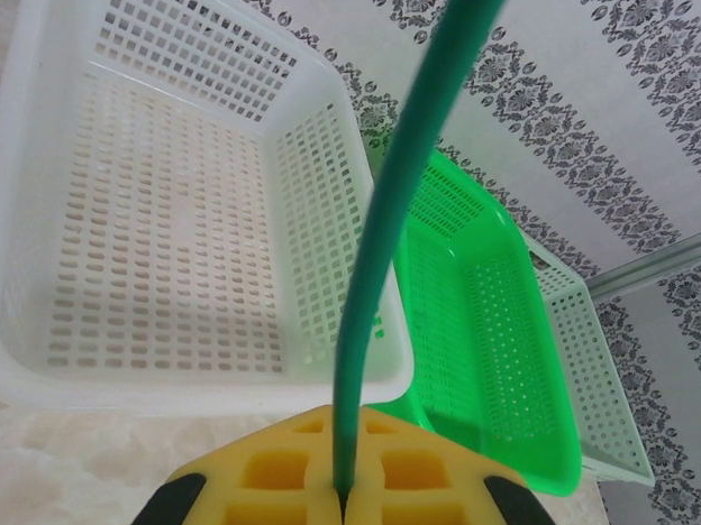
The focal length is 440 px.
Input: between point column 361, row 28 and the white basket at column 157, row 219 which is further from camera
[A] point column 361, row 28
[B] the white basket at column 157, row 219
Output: [A] point column 361, row 28
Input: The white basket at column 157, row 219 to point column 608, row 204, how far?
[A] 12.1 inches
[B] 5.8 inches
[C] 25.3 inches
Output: [C] 25.3 inches
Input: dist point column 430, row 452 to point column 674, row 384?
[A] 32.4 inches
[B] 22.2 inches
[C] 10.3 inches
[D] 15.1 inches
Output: [A] 32.4 inches
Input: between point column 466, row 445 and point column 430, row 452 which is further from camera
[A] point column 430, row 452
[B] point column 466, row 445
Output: [B] point column 466, row 445
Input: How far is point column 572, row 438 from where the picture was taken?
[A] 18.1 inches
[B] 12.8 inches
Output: [A] 18.1 inches
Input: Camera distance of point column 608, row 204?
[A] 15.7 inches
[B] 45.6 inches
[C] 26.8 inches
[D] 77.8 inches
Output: [C] 26.8 inches
